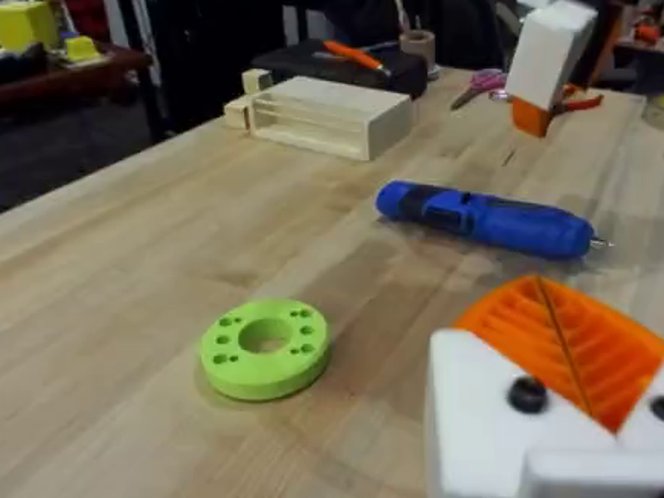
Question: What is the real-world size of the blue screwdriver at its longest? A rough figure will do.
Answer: 23 centimetres

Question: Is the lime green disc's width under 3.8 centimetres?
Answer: No

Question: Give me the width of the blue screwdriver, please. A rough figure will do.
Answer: 4 centimetres

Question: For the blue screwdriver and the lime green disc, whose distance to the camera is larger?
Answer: The blue screwdriver

